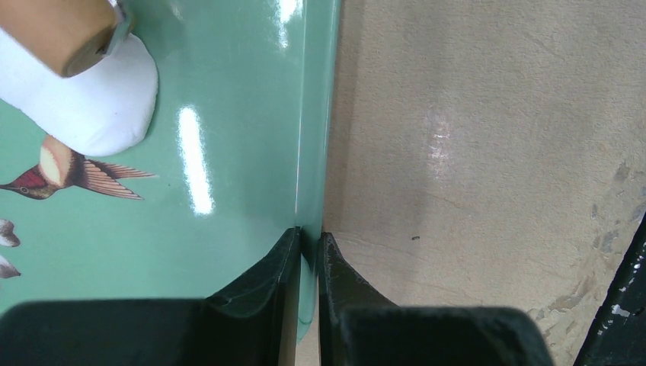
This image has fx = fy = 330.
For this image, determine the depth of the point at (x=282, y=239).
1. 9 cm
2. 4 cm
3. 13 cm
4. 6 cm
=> 3
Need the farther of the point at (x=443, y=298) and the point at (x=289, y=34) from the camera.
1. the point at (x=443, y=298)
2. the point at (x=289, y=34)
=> 1
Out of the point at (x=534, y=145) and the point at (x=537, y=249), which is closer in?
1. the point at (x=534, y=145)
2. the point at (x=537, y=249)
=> 1
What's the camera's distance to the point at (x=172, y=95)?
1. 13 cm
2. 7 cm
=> 1
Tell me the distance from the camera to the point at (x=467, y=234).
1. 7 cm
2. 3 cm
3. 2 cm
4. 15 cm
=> 4
